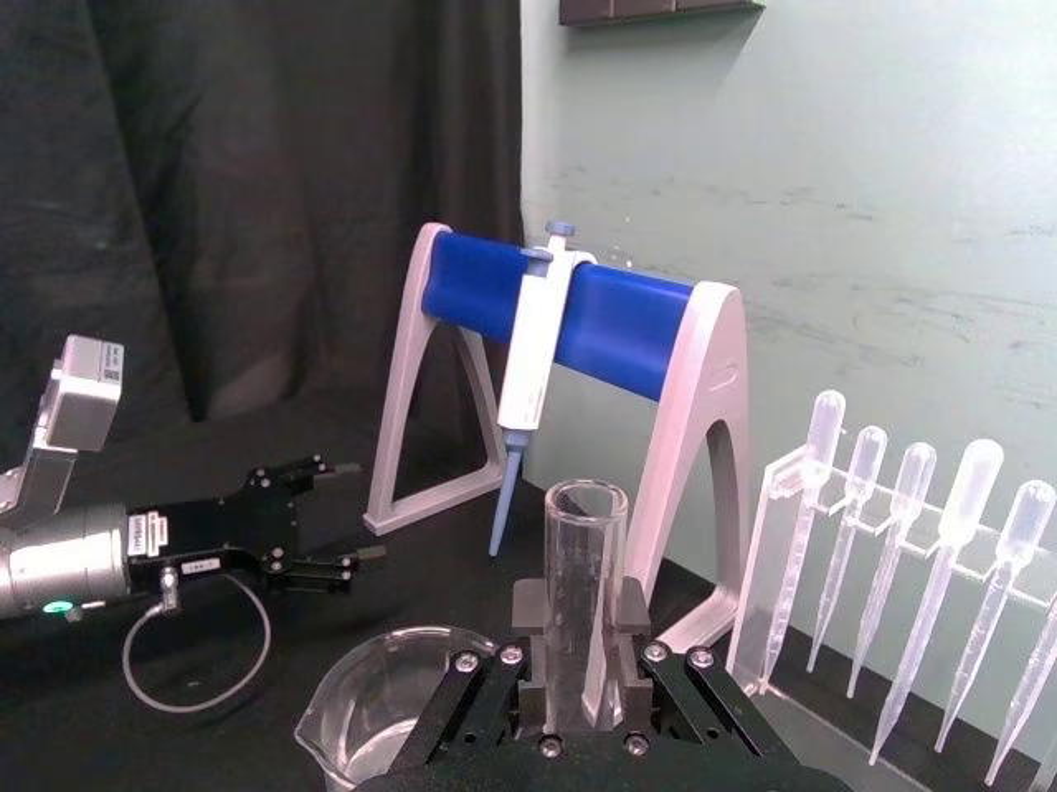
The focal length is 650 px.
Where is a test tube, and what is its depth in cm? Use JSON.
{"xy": [585, 593], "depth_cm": 14.2}
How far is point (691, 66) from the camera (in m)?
0.73
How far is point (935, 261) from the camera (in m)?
0.62
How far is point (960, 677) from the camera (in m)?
0.31
